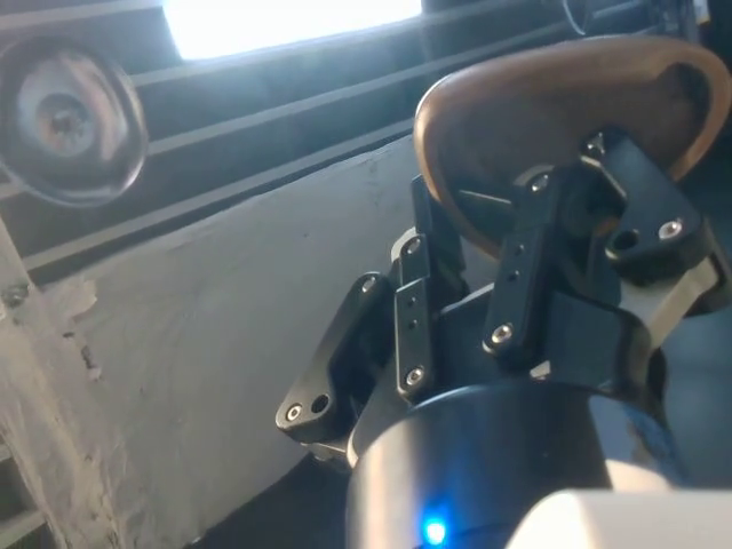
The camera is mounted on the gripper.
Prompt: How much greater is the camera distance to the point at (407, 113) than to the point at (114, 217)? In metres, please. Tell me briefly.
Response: 0.81 metres farther.

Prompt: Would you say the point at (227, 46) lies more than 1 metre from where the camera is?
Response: Yes

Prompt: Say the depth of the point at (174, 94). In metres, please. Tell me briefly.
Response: Maybe 1.85 metres.

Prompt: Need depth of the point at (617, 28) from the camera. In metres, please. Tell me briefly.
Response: 3.67 metres.

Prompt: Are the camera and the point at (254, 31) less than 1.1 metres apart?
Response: No

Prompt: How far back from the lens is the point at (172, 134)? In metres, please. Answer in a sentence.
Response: The depth is 1.84 metres.

